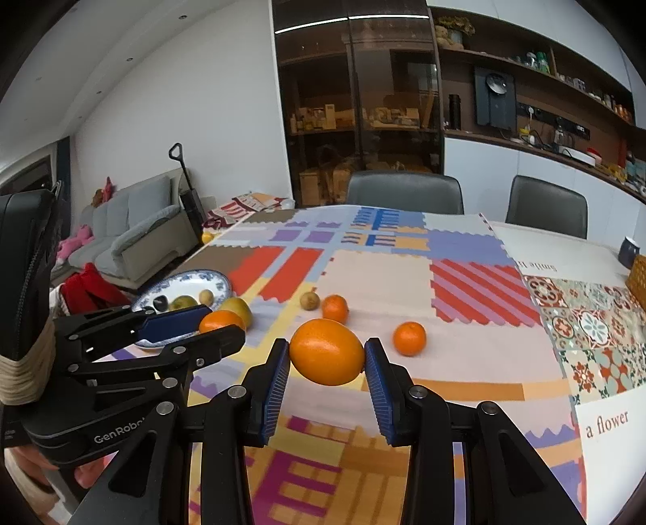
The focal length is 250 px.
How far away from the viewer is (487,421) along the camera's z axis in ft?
0.184

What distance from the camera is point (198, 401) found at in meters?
0.233

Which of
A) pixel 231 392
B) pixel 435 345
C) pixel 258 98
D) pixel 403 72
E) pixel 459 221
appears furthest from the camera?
pixel 258 98

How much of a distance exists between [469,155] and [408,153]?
1.183 ft

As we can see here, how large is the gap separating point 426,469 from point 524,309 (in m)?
0.381

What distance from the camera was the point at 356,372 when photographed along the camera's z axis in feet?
0.356

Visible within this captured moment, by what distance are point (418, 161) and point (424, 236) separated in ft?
2.898

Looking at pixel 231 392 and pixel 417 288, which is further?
pixel 417 288

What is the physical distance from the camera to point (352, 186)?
734mm

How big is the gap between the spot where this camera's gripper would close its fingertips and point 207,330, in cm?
8.1

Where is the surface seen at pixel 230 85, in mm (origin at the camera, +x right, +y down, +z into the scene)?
(-710, -1421, 1326)

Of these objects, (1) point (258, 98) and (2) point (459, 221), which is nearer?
(2) point (459, 221)

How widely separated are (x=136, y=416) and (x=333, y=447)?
0.182 m

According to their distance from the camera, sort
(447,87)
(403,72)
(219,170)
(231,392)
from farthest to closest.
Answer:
(219,170), (447,87), (403,72), (231,392)

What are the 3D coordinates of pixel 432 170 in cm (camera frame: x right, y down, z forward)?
(56.4, -57.9, 116.5)

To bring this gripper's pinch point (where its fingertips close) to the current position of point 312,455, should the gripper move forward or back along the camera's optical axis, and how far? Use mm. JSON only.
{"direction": "forward", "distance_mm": 54}

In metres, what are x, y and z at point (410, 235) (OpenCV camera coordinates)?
(0.188, -0.097, 0.538)

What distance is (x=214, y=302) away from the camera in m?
0.376

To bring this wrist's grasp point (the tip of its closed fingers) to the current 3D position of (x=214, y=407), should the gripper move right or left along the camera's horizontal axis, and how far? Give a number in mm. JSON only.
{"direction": "left", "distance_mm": 37}

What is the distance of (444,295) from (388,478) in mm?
275

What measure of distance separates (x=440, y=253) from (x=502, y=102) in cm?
131.1

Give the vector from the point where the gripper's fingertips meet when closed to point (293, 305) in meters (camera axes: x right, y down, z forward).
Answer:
(-0.051, 0.004, 0.237)

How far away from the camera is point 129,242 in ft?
4.489

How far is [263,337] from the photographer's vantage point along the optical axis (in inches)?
12.41

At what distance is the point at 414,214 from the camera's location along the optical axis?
65.2 cm

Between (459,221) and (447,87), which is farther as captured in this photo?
(447,87)

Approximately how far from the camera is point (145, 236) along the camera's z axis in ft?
4.996
